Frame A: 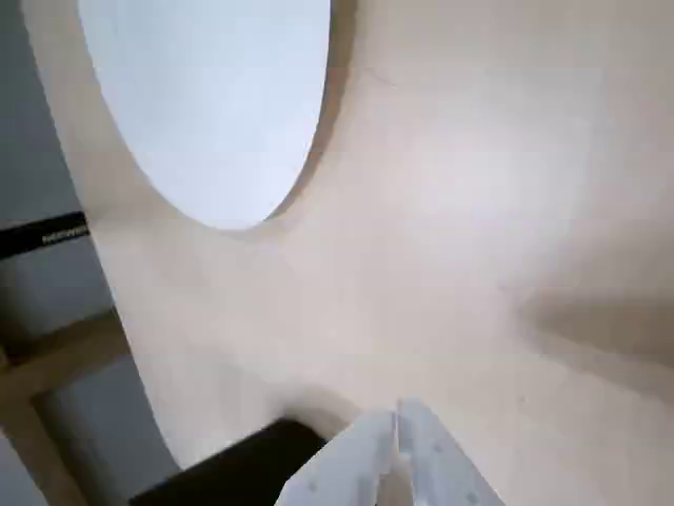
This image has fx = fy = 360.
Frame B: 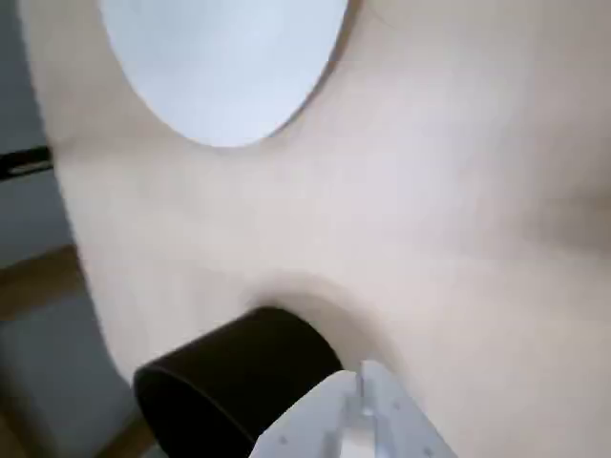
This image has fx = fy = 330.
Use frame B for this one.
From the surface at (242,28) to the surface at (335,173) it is 3 inches.
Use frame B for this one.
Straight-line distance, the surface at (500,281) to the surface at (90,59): 12 inches.
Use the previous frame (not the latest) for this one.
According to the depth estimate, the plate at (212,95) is 6 inches from the camera.
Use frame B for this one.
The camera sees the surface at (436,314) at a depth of 7 inches.
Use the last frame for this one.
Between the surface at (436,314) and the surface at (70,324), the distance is 31 inches.
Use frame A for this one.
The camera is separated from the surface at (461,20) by 4 inches.
